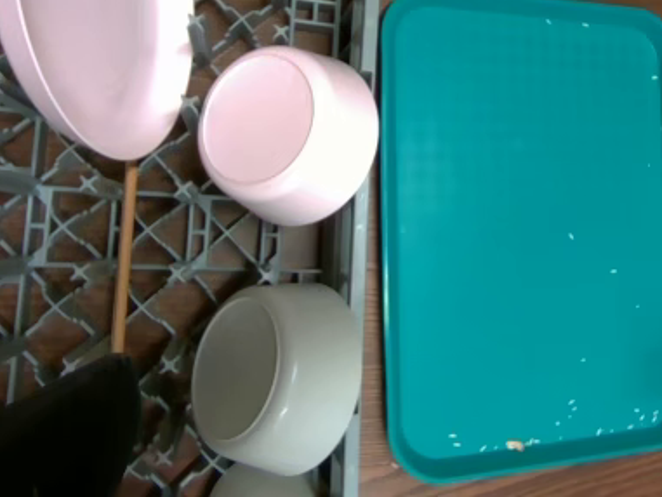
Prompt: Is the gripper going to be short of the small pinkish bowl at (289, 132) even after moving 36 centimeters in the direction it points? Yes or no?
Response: No

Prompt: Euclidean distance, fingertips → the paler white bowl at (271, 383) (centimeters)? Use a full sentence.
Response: Right now, the paler white bowl at (271, 383) is 23.6 centimeters from the gripper tips.

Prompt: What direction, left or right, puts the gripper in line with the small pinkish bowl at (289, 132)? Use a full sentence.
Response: From the hand's current position, the small pinkish bowl at (289, 132) is to the left.

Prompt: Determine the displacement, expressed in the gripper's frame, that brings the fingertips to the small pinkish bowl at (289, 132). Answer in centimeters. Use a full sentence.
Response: It's 7.2 centimeters left, 4.6 centimeters down and 24.1 centimeters forward in the gripper's frame.

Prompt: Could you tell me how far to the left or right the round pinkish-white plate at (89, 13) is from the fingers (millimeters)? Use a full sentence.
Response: Seen from the wrist camera, the round pinkish-white plate at (89, 13) is offset from the fingertips by 181 millimeters left.

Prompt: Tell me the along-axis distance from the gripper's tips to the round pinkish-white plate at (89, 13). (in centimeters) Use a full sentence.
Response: Along the gripper's pointing direction, the round pinkish-white plate at (89, 13) lies ahead of the fingertips by 25.3 centimeters.

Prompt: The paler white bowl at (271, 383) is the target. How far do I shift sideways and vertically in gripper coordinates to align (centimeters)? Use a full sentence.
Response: It's 7.6 centimeters left and 15.9 centimeters down in the gripper's frame.

